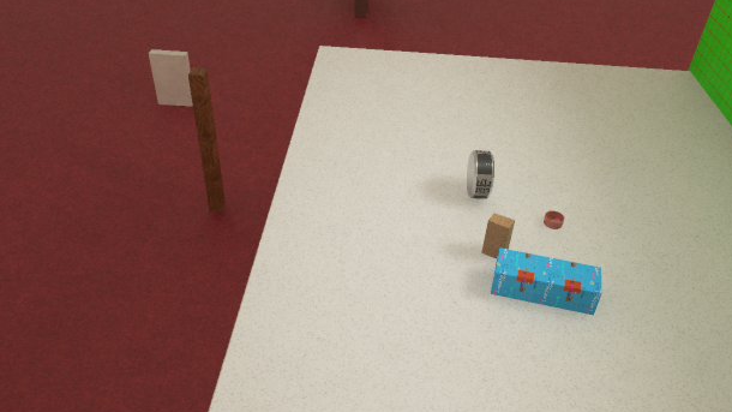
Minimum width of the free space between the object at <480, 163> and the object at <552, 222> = 10.0 cm
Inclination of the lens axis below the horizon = 36 degrees
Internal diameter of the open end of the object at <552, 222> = 3.2 cm
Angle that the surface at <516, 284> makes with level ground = 90 degrees
